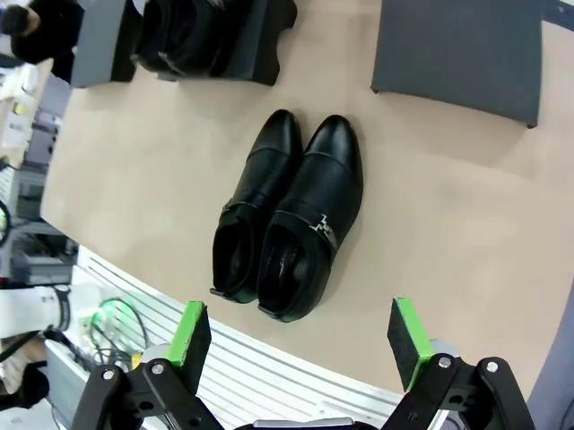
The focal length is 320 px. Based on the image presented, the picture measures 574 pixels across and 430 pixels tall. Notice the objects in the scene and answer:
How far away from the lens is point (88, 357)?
787mm

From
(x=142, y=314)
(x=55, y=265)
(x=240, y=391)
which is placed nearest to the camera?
(x=240, y=391)

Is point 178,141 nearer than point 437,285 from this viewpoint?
No

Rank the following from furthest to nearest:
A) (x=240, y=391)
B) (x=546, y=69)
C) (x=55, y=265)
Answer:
(x=55, y=265) → (x=240, y=391) → (x=546, y=69)

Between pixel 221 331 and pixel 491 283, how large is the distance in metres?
0.52

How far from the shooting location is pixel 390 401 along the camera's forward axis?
0.50 meters

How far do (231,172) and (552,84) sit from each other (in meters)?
0.51

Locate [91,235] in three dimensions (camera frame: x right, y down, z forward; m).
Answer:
(-0.446, 0.032, 0.646)

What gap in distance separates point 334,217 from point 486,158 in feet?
0.71

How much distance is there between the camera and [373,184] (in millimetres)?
416

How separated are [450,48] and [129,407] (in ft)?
1.40

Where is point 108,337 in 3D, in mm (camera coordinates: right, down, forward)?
(-503, 325, 776)

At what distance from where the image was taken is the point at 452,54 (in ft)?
1.03

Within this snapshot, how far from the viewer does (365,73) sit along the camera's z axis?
0.43 m

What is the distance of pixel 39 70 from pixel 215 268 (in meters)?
1.79

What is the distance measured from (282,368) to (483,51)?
0.62 metres

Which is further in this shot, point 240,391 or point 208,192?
point 240,391

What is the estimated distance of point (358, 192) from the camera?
40.8cm

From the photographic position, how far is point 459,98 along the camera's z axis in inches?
12.66

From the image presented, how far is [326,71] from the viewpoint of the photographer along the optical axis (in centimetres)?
45.6

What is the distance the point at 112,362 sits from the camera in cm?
72.9

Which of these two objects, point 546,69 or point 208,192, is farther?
point 208,192

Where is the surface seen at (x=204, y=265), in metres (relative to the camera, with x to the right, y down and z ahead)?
(-0.135, 0.072, 0.512)
